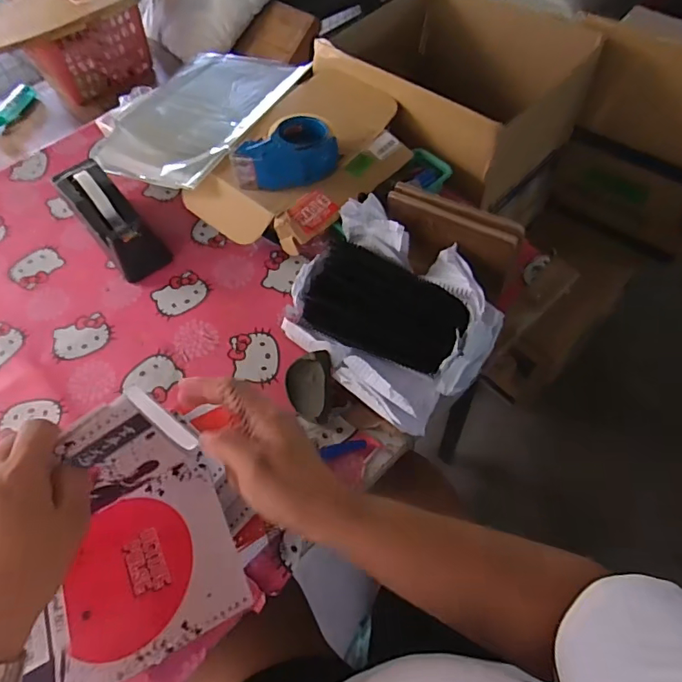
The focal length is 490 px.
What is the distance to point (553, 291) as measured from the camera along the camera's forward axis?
71.5cm

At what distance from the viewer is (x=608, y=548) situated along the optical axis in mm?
1226

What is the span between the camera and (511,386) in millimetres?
1246

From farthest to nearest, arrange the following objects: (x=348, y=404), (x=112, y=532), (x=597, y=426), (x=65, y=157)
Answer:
(x=597, y=426)
(x=65, y=157)
(x=348, y=404)
(x=112, y=532)

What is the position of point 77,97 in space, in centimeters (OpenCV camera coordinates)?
(-84.4, -78.1, 157.4)

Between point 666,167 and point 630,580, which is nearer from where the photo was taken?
point 630,580

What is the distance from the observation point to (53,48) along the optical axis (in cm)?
147.3

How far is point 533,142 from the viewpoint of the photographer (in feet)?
2.84

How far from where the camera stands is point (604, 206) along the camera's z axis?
1.16m

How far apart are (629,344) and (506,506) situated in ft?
1.96

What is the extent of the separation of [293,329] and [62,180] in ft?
1.48

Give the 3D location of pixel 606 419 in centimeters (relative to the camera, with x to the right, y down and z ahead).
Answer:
(64.4, 19.0, 117.2)

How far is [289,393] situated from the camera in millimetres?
666

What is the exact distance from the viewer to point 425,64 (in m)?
1.13

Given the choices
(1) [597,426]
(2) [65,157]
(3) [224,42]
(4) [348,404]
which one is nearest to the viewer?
(4) [348,404]

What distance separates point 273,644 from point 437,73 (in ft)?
3.78

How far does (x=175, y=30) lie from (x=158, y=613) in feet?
5.97

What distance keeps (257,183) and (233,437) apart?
53.0 centimetres

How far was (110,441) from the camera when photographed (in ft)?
1.17

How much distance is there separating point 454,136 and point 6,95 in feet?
5.17

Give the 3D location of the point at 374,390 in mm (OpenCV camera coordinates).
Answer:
(42, 61, 602)

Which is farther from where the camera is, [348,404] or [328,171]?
[328,171]

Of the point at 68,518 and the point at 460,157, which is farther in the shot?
the point at 460,157
